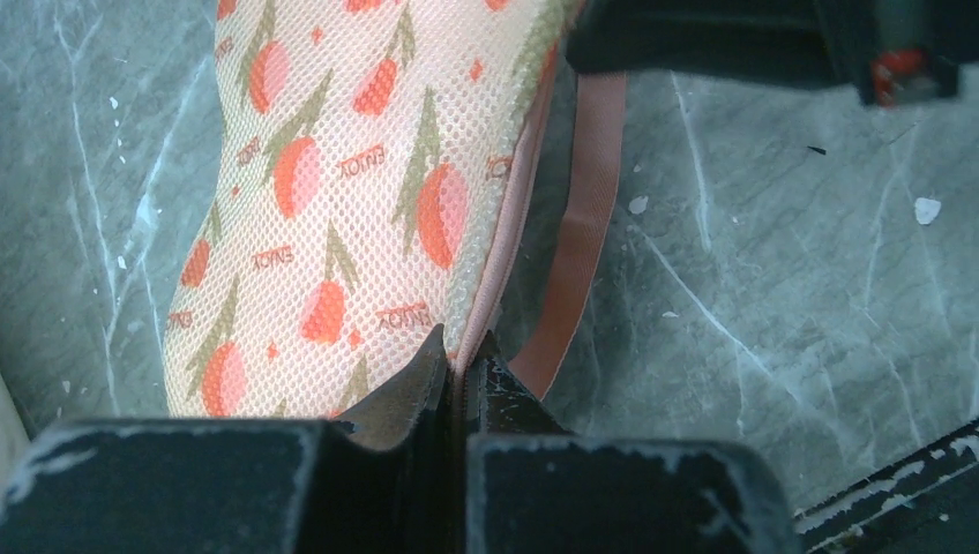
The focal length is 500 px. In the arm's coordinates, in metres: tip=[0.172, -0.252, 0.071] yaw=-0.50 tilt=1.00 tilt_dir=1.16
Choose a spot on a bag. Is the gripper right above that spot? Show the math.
Bag: at (386, 95)
Spot straight below the gripper: (494, 338)
Error right in the picture ≈ -0.031 m
Error up in the picture ≈ 0.081 m
Picture right, in the arm's axes = (cos(yaw), sin(yaw)) = (cos(-0.50), sin(-0.50)) = (0.878, -0.479)
Picture up, in the arm's axes = (-sin(yaw), cos(yaw)) = (0.479, 0.878)
Move = error right * picture right + error up * picture up = -0.031 * (0.878, -0.479) + 0.081 * (0.479, 0.878) = (0.012, 0.086) m
Target = tip + move = (0.172, -0.252) + (0.012, 0.086) = (0.184, -0.166) m
Length of the move = sqrt(0.012^2 + 0.086^2) = 0.087 m
Lined up (within 0.02 m)? 0.087 >= 0.02, so no
